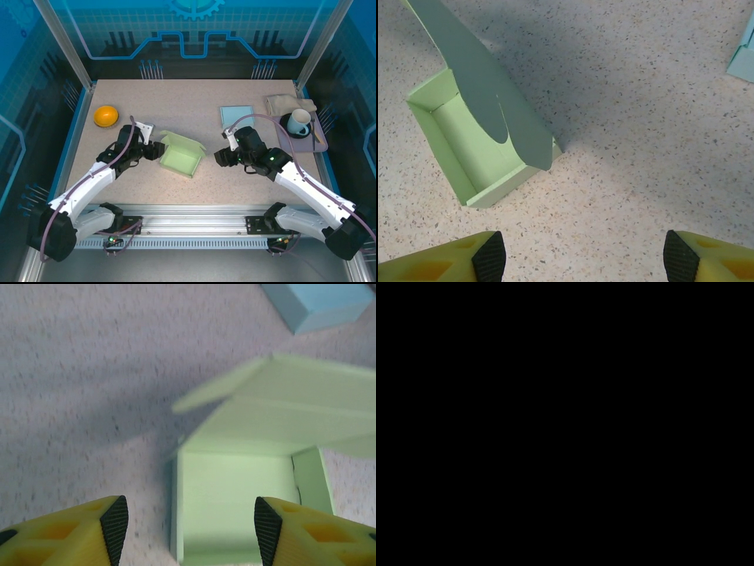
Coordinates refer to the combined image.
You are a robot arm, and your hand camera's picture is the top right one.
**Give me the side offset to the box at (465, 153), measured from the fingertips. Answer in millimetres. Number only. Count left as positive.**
+135

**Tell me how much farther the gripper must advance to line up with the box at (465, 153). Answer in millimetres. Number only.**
199

